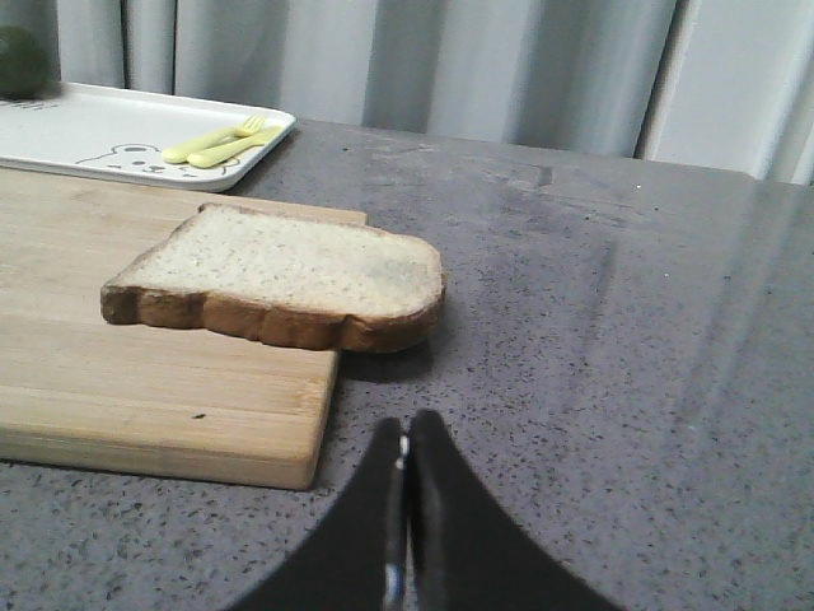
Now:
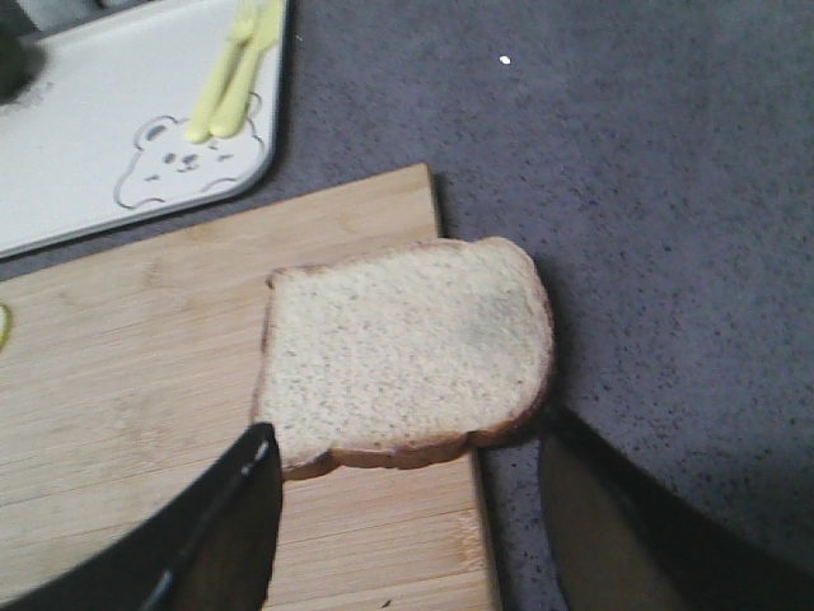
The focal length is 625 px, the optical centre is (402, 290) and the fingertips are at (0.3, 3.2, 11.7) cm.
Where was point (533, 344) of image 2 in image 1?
[424, 289]
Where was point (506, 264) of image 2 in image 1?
[417, 251]
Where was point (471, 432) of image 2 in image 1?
[349, 315]
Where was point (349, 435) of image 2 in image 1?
[230, 290]
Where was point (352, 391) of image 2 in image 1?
[247, 271]
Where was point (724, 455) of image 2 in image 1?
[561, 430]
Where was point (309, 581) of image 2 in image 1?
[121, 385]
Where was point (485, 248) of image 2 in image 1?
[402, 240]
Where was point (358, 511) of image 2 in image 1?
[203, 357]
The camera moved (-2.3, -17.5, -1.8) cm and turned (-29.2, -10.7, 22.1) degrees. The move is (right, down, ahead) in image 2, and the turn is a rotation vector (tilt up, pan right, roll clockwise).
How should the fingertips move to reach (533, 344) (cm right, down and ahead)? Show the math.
Match in image 1: (424, 289)
Lens distortion: small
Without the rotation = (424, 289) rotated by (29.2, 10.7, -22.1) degrees = (483, -93)
Parallax in y = -93 - 344 = -437 px
Pixels from centre = -93 - 290 = -383 px
Depth = (focal length * move down - pixels from centre * move ahead) / parallax = (625 * (-17.5) - (-383) * (-1.8)) / (-437) = (-10937.5 - 689.4) / (-437) = -11626.9 / (-437) = 26.6 cm
Right of the camera = (x - centre x) * depth / focal length = (533 - 402) * 26.6 / 625 = 5.6 cm
Down from the camera = (y - centre y) * depth / focal length = (344 - 290) * 26.6 / 625 = 2.3 cm
Offset = (right, down, depth) - fingertips = (5.6, 2.3, 26.6) - (0.3, 3.2, 11.7) = (5.3, -0.9, 14.9) cm
Is that point where the fingertips would close? no
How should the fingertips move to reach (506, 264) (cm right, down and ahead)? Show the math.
Match in image 1: (417, 251)
Lens distortion: small
Without the rotation = (417, 251) rotated by (29.2, 10.7, -22.1) degrees = (459, -138)
Parallax in y = -138 - 264 = -402 px
Pixels from centre = -138 - 290 = -428 px
Depth = (focal length * move down - pixels from centre * move ahead) / parallax = (625 * (-17.5) - (-428) * (-1.8)) / (-402) = (-10937.5 - 770.4) / (-402) = -11707.9 / (-402) = 29.1 cm
Right of the camera = (x - centre x) * depth / focal length = (506 - 402) * 29.1 / 625 = 4.8 cm
Down from the camera = (y - centre y) * depth / focal length = (264 - 290) * 29.1 / 625 = -1.2 cm
Offset = (right, down, depth) - fingertips = (4.8, -1.2, 29.1) - (0.3, 3.2, 11.7) = (4.5, -4.4, 17.4) cm
Is that point where the fingertips would close? no
